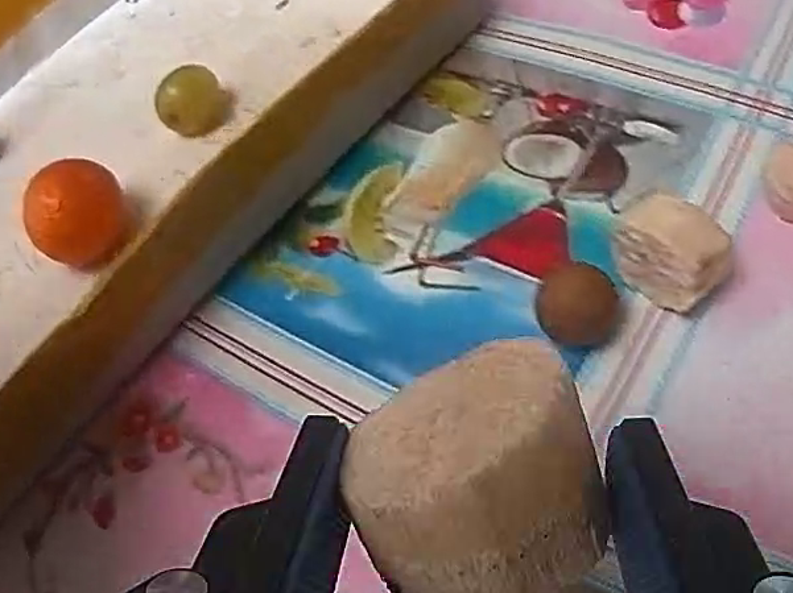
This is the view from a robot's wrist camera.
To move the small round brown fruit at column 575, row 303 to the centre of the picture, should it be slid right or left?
left
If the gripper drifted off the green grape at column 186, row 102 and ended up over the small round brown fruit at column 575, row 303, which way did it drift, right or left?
right
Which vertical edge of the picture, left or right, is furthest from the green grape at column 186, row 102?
right
